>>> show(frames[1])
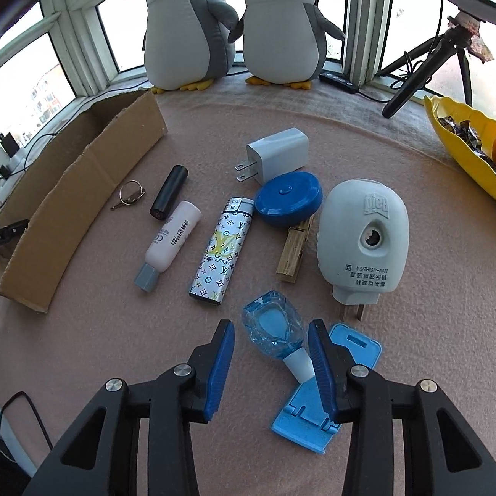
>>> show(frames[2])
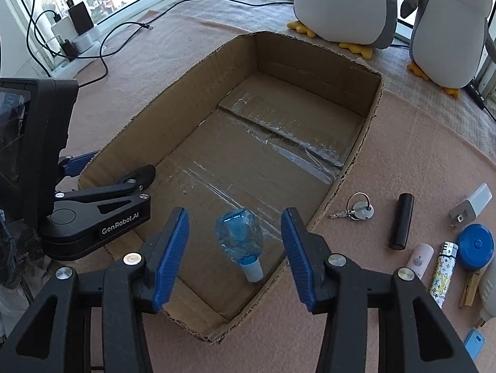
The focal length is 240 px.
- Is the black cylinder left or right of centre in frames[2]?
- Right
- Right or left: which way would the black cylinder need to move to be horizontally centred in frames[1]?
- Right
